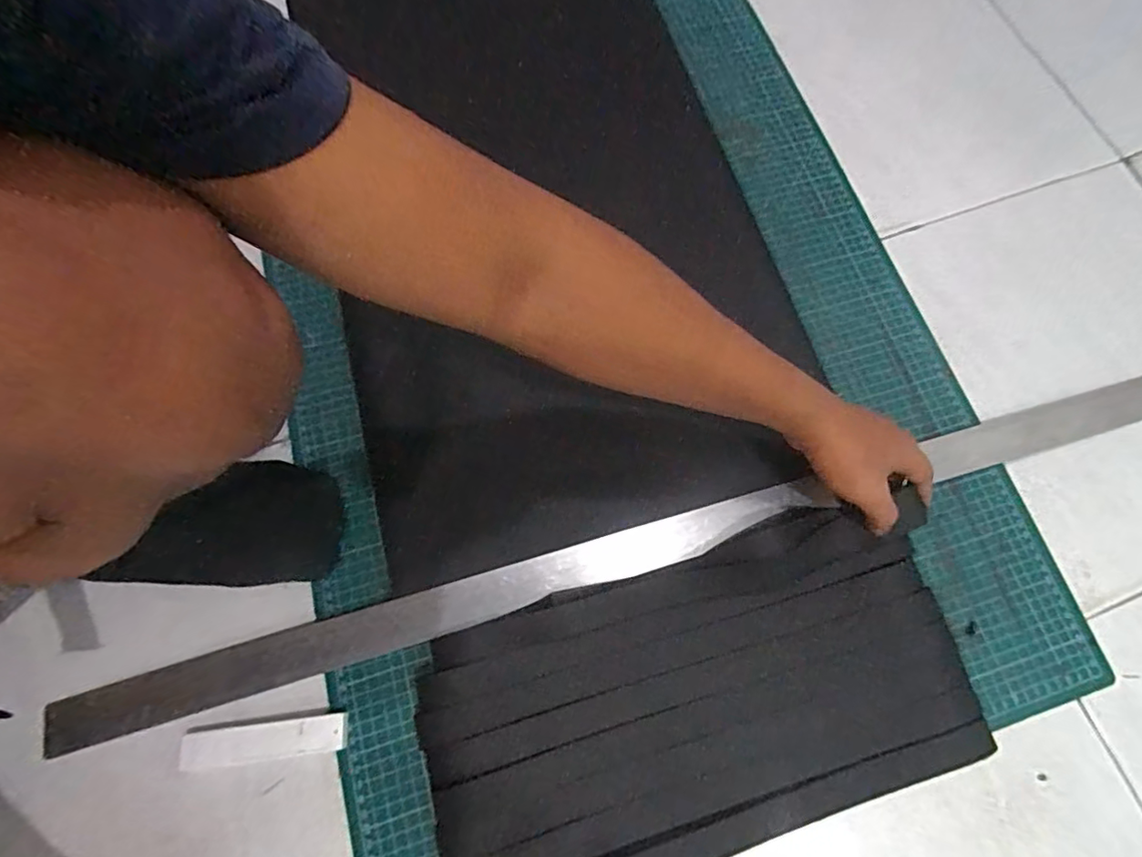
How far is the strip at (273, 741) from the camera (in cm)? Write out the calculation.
Endpoints: (179, 753), (347, 732)
Real size ≈ 12.5 cm
Size in pixels = sqrt((347 - 179)^2 + (753 - 732)^2) = 169 px
Focal length ≈ 560 px
Depth = focal length * real size / size in pixels = 560 * 12.5 / 169 = 41.4 cm
